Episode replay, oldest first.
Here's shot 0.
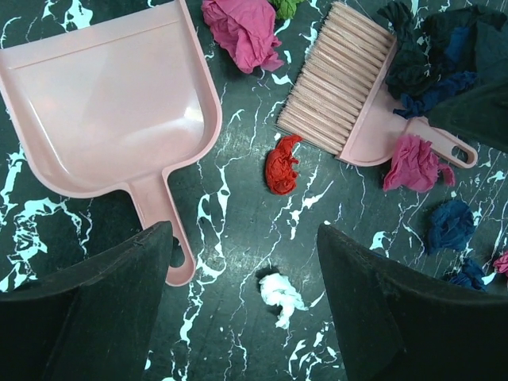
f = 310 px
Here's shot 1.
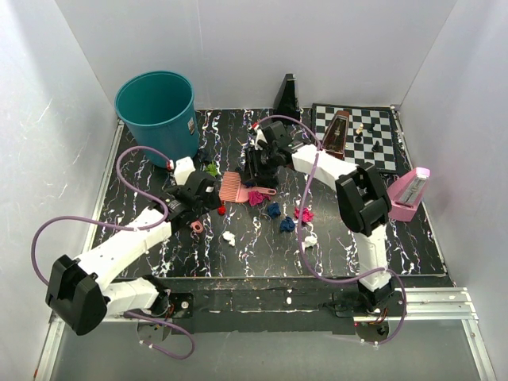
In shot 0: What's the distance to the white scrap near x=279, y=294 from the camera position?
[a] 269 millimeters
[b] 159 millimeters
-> [a]
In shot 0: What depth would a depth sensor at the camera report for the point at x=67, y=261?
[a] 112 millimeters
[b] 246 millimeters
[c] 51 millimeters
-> [b]
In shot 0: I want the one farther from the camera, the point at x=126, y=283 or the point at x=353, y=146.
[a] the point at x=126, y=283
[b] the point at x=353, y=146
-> [b]
